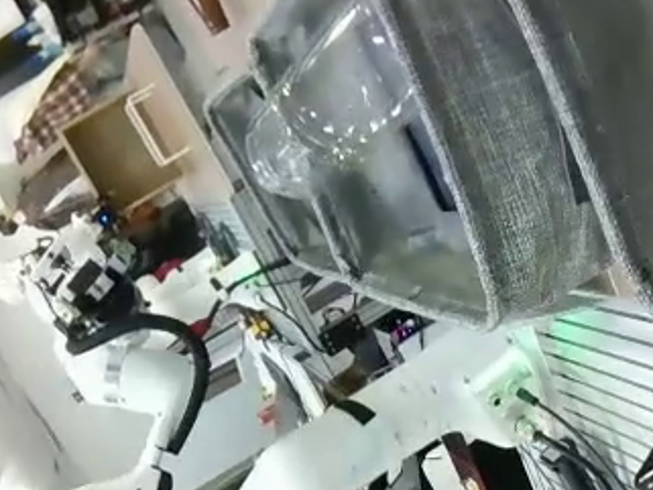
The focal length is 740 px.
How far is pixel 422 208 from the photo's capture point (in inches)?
23.77

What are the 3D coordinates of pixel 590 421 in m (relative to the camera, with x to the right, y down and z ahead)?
(0.336, 0.213, 0.869)

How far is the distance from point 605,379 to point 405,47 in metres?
0.60

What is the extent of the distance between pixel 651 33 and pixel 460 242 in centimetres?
29.2

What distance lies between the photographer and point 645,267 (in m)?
0.28

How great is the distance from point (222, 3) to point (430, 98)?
0.59 meters

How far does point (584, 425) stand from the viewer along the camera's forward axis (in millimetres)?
895

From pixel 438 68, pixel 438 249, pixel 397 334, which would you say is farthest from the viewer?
pixel 397 334

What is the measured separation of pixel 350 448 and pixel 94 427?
5219 millimetres

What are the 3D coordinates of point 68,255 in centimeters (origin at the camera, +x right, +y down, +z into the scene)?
(-35.1, 0.9, 96.5)

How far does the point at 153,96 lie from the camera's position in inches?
92.41

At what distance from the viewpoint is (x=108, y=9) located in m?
4.84

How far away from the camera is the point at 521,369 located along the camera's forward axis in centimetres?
91.6

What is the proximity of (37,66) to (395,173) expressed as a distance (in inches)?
218.97

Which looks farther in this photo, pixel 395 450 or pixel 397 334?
pixel 397 334

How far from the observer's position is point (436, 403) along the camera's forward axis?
924 mm

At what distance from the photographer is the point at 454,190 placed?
1.086 feet

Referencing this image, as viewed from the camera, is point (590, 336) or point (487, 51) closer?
point (487, 51)

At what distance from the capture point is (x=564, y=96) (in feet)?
0.86

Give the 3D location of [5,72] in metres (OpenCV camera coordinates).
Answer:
(-2.518, -1.442, 5.408)

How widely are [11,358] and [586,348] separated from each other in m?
5.39

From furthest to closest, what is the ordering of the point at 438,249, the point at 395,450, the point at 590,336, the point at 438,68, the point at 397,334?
the point at 397,334
the point at 395,450
the point at 590,336
the point at 438,249
the point at 438,68
